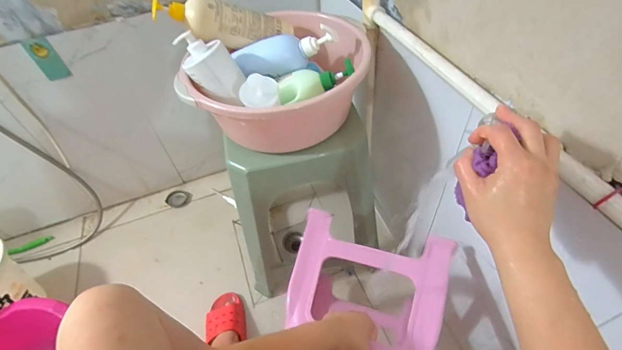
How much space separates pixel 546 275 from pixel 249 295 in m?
0.865

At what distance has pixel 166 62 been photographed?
985 millimetres

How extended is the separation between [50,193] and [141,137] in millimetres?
397

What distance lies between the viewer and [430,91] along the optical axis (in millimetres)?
609

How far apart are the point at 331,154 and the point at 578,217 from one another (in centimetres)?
38.9

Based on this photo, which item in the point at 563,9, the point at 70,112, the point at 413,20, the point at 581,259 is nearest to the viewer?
the point at 563,9

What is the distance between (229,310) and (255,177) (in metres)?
0.473

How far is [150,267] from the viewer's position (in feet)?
3.701

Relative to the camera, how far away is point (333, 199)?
1198 millimetres

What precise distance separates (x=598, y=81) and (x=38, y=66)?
3.802 ft

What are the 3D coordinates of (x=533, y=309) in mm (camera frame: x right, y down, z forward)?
(182, 110, 275)

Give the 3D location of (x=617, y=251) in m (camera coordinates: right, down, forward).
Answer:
(0.353, 0.087, 0.386)

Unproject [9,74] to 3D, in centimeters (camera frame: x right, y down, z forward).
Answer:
(-79.0, -26.2, 87.8)

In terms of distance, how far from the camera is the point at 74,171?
113.9 cm

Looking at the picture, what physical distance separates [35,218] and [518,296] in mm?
1496

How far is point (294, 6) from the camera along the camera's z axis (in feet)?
3.153

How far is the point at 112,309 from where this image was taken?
0.472 metres

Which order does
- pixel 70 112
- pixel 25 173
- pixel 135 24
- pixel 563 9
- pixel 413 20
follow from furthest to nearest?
pixel 25 173 → pixel 70 112 → pixel 135 24 → pixel 413 20 → pixel 563 9

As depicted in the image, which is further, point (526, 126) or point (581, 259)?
point (581, 259)

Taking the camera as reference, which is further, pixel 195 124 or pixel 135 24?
pixel 195 124

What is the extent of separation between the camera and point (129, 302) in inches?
19.46

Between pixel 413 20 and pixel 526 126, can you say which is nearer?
pixel 526 126

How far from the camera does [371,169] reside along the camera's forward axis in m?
1.069
